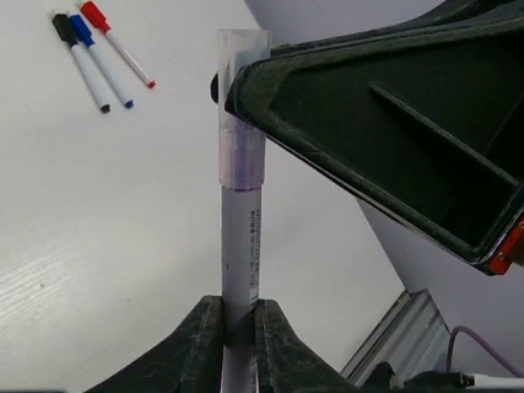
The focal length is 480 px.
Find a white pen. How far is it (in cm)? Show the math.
Pixel: (61, 22)
Endpoints: (57, 14), (109, 111)
Span in pixels = √((109 − 57)² + (111 − 14)²) = 110 px
True span ≈ 10.7 cm
Depth = focal length × true span / span in pixels = 480 × 10.7 / 110 = 46.7 cm
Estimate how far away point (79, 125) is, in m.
0.455
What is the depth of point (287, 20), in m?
0.759
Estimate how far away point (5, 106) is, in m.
0.412
